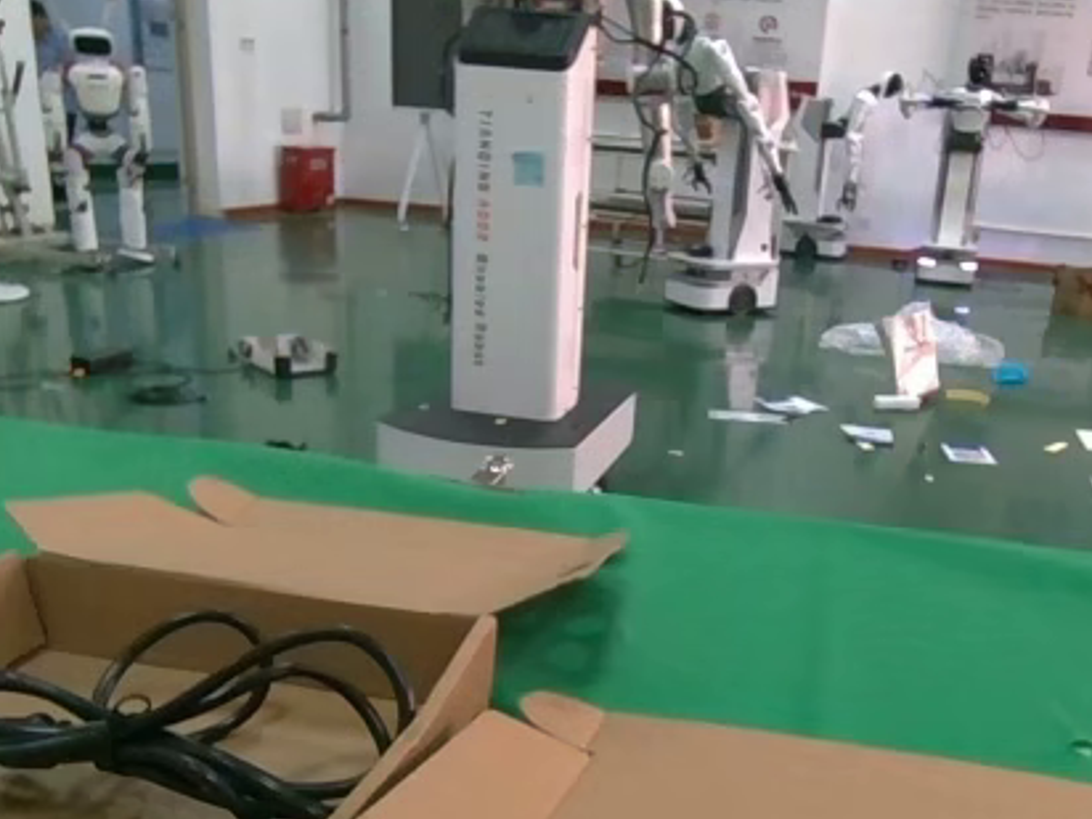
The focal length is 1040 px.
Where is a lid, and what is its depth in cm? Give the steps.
Location: (332, 552)
Opposite edges: (9, 505), (571, 580)
Size in pixels = sqrt((571 - 9)^2 + (580 - 505)^2) = 567 px
Actual size ≈ 30.7 cm
Distance = focal length * actual size / size in pixels = 1040 * 30.7 / 567 = 56.3 cm
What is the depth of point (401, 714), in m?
0.426
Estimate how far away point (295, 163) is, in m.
6.485
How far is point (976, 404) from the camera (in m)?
4.171
